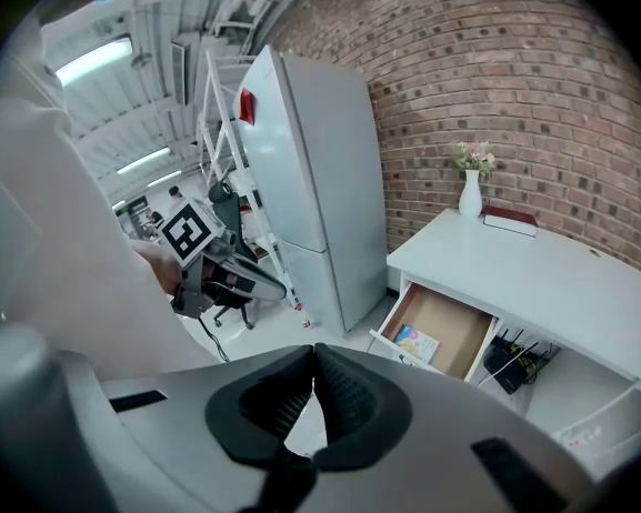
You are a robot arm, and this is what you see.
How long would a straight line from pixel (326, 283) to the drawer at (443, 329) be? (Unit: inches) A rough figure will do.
23 inches or so.

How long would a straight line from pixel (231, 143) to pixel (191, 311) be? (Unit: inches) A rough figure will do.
44 inches or so.

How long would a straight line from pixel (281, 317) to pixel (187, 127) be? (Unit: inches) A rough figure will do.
169 inches or so.

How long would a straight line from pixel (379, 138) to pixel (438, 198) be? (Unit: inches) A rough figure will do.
20 inches or so.

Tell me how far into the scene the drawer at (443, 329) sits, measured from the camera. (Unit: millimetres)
It's about 487 millimetres away.

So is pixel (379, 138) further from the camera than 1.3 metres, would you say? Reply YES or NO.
NO

